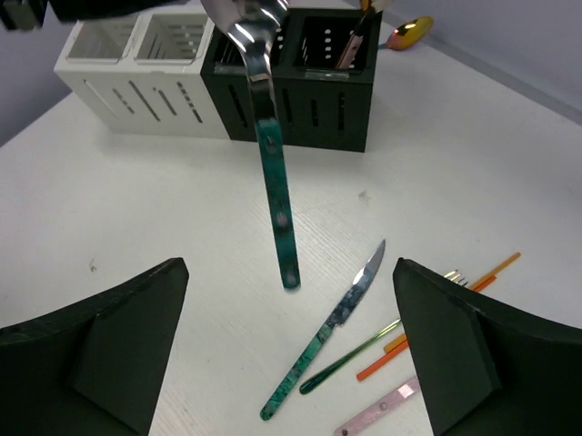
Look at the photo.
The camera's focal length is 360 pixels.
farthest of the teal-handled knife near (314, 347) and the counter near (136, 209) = the counter
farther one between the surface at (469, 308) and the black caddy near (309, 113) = the black caddy near (309, 113)
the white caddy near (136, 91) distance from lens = 43 centimetres
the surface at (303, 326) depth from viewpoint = 40 centimetres
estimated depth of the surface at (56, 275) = 46 centimetres
